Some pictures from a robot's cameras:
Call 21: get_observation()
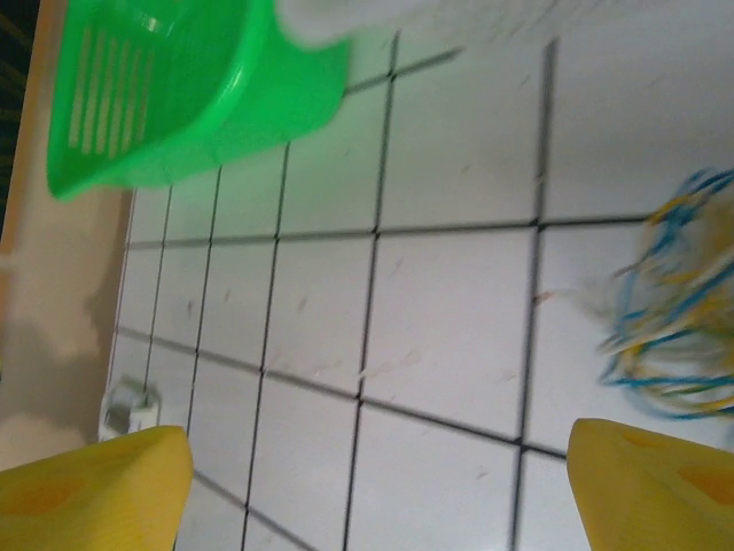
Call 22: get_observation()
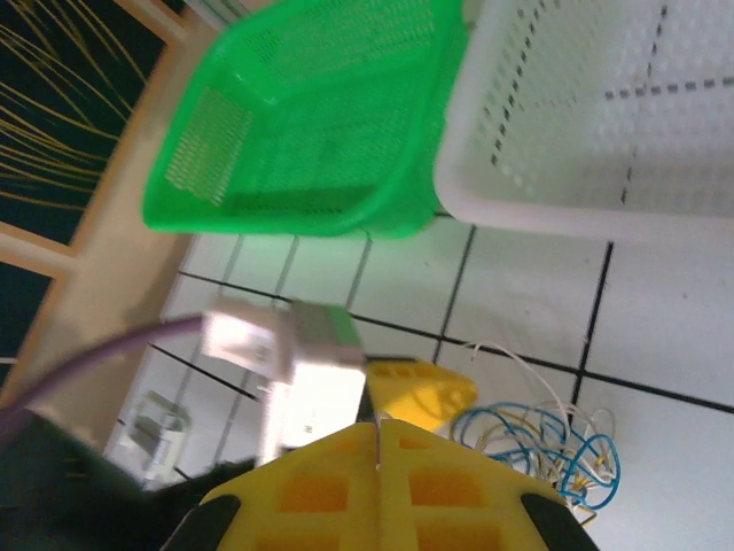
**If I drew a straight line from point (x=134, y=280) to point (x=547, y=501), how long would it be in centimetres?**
67.1

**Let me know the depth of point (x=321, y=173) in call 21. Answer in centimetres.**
31.6

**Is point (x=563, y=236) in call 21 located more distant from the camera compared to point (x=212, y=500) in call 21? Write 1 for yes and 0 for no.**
0

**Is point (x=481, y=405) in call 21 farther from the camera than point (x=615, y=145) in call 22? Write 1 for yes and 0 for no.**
0

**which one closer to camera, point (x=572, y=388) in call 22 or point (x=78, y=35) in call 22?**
point (x=572, y=388) in call 22

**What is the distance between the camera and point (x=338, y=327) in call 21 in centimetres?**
28.8

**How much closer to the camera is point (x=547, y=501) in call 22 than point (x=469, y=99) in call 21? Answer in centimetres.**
18.0

